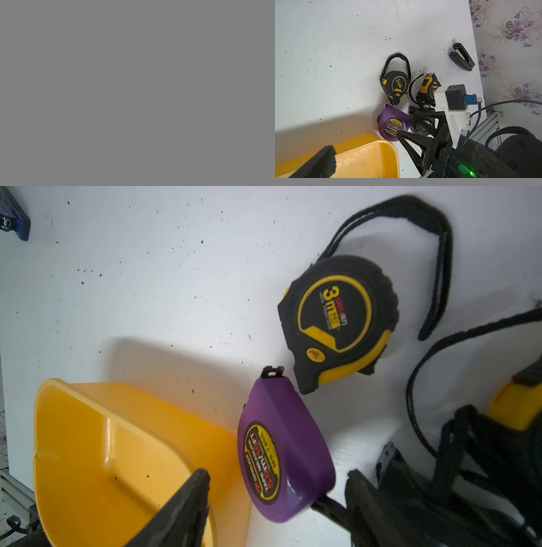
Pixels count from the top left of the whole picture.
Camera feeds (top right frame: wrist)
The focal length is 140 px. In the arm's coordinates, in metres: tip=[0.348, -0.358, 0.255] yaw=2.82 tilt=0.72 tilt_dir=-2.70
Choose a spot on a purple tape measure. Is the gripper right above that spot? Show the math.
Purple tape measure: pixel (393, 124)
Spot straight below the gripper: (343, 98)
Offset right in the picture: about 0.095 m
Offset up in the picture: about -0.058 m
Picture right, in the arm's axes = (cos(yaw), sin(yaw)) = (cos(2.82), sin(2.82)) = (-0.949, 0.316)
Picture up, in the arm's axes = (-sin(yaw), cos(yaw)) = (-0.316, -0.949)
Move = offset right * picture right + offset up * picture up = 0.095 * (-0.949, 0.316) + (-0.058) * (-0.316, -0.949) = (-0.072, 0.085) m
Goal = tip + move = (0.348, -0.358) + (-0.072, 0.085) = (0.276, -0.273) m
Length of the move = sqrt((-0.072)^2 + 0.085^2) = 0.111 m
Lined up (within 0.02 m)? 0.111 >= 0.02, so no
